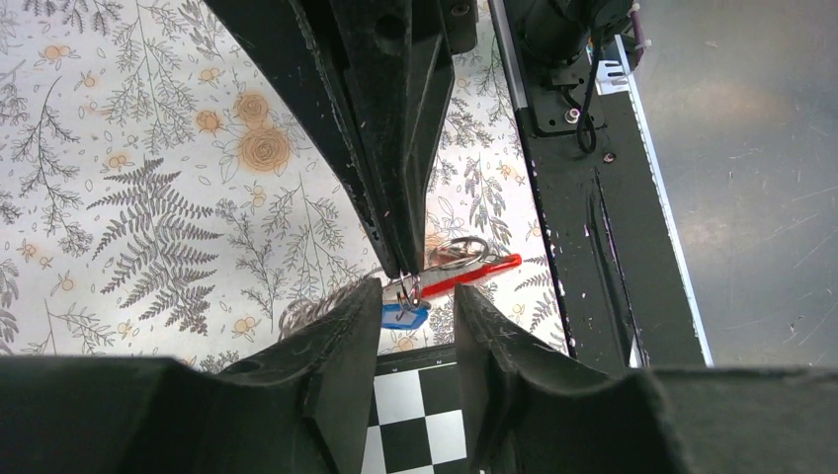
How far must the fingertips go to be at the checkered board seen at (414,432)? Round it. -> About 22 cm straight-line.
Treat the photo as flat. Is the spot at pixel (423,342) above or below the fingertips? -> In the photo, the spot at pixel (423,342) is below the fingertips.
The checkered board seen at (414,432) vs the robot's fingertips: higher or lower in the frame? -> The checkered board seen at (414,432) is lower in the frame.
